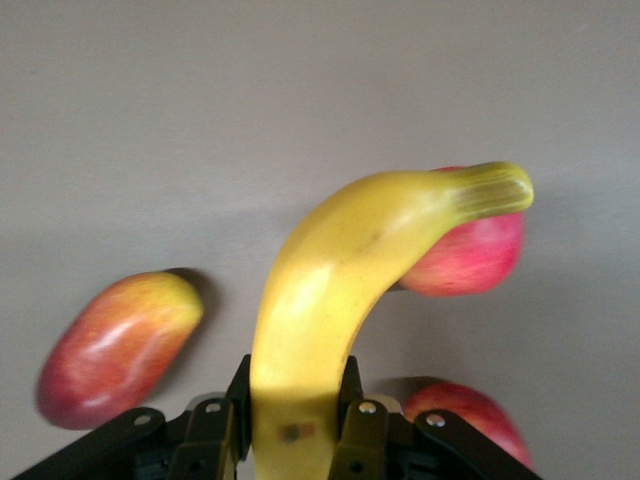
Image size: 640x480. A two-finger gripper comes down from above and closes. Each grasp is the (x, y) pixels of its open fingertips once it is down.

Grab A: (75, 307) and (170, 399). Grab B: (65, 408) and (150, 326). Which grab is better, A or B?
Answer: A

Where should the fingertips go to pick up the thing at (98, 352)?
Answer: [[76, 308], [179, 384]]

